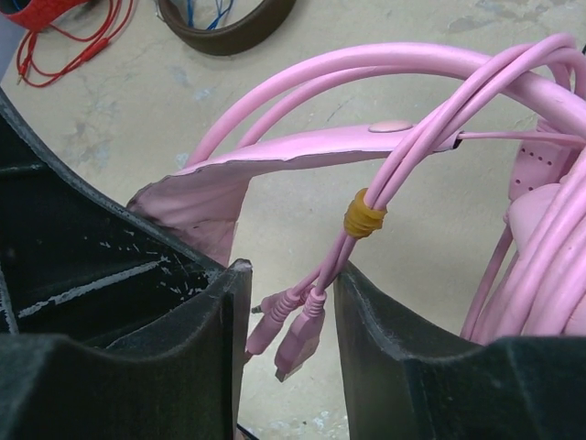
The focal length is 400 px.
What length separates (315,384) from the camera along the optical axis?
1.007 ft

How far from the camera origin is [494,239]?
0.28 metres

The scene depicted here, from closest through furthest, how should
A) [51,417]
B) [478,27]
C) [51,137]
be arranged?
[51,417], [478,27], [51,137]

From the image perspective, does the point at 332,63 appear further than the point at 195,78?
No

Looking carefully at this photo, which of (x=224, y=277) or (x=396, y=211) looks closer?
(x=224, y=277)

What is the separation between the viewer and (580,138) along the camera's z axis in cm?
11.1

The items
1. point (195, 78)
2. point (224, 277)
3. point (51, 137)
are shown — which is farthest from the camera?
point (51, 137)

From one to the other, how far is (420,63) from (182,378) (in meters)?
0.10

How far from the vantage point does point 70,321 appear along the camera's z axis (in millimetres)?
123

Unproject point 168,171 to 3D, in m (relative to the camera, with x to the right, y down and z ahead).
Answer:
(-0.125, -0.048, 0.400)

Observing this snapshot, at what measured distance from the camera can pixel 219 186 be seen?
0.14m

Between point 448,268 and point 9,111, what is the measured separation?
0.27 meters

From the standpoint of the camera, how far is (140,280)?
14.0 cm

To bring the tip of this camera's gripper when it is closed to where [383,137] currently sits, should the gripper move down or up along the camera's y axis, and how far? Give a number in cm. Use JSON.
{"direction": "up", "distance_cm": 4.1}

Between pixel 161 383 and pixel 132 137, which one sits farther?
pixel 132 137

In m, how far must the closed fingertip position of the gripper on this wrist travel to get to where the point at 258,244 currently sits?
0.20

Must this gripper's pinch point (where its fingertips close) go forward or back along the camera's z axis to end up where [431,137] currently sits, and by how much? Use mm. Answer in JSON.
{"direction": "back", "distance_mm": 49}

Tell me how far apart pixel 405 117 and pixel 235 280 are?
0.819ft

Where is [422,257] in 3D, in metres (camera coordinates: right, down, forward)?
(0.097, 0.028, 0.295)

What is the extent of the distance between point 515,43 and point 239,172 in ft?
0.90

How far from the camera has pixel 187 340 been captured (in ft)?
0.24

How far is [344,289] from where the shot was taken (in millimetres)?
116

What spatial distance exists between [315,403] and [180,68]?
0.35 metres

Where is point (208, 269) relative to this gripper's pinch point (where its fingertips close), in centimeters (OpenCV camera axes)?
(-3.3, 0.2, 0.9)

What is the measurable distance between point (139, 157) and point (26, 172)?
1.057ft

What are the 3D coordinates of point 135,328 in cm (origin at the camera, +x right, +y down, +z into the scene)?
(-5.5, 3.8, 13.8)

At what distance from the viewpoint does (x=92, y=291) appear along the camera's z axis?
5.02 inches
